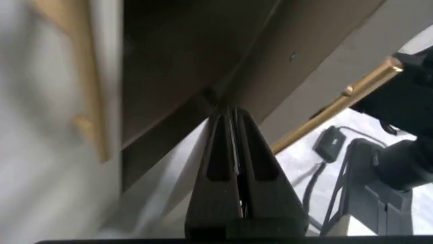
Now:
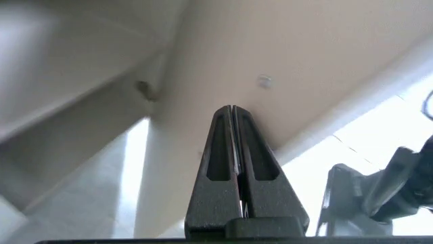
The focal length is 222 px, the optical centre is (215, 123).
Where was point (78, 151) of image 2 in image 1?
[156, 144]
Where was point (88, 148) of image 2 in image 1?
[163, 142]
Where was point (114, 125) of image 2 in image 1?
[183, 123]
